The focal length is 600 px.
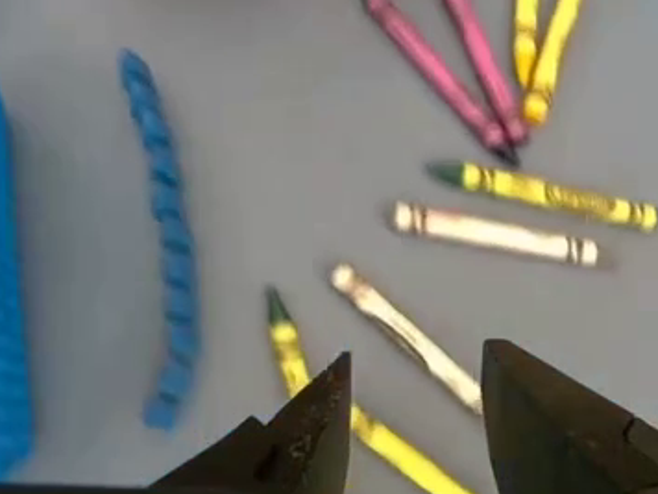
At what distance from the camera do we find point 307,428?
7.0 cm

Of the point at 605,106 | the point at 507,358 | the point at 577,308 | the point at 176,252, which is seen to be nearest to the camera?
the point at 507,358

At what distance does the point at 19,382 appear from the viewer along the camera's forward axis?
18.8 cm

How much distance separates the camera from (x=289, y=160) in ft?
0.744

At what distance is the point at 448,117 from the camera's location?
0.776 ft

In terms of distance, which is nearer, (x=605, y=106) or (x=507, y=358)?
(x=507, y=358)

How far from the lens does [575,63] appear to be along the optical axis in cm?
24.7

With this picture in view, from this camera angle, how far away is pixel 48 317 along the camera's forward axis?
0.677 feet

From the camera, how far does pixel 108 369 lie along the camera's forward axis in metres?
0.204

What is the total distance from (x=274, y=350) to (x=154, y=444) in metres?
0.050

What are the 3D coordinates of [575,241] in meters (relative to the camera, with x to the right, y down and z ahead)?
(0.093, -0.002, 0.223)

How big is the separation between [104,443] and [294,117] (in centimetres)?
13.4

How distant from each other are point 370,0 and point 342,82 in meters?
0.035

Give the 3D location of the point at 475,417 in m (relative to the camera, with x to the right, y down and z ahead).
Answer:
(0.053, 0.061, 0.210)

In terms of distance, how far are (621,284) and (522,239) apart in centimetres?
4.5

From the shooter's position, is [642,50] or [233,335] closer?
[233,335]

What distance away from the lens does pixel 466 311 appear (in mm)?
219

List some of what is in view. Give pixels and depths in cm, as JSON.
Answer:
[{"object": "ridged blue strip", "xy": [176, 259], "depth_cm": 19.8}, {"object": "whitish crayon", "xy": [402, 328], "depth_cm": 20.9}, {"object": "yellow crayon", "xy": [398, 457], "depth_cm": 19.9}]
